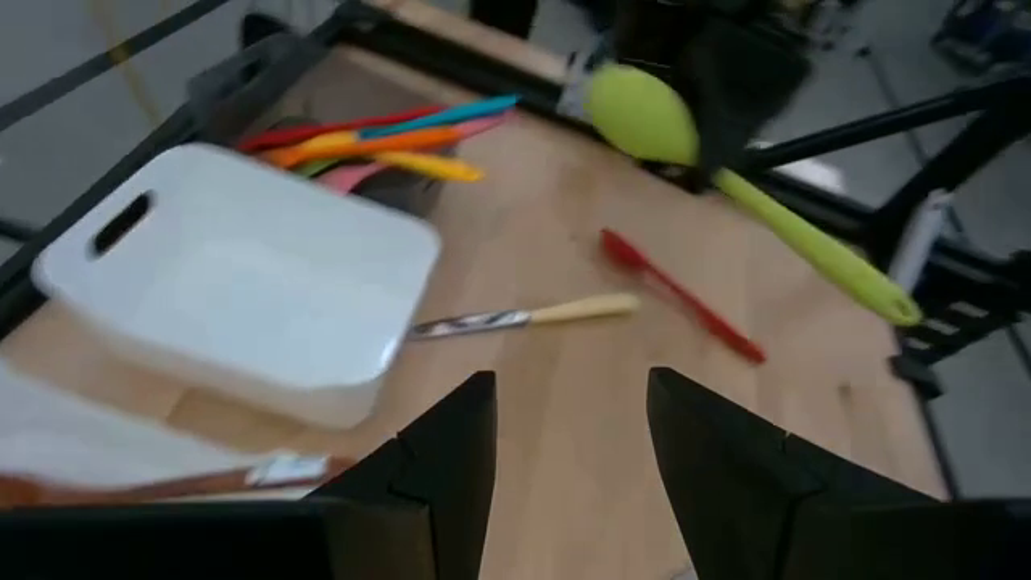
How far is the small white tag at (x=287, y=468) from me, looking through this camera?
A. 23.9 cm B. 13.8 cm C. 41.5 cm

A

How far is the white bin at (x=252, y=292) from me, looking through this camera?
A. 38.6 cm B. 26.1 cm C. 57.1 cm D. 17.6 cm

A

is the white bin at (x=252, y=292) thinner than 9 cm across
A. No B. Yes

A

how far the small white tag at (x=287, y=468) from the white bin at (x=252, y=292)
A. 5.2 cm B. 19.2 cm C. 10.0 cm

B

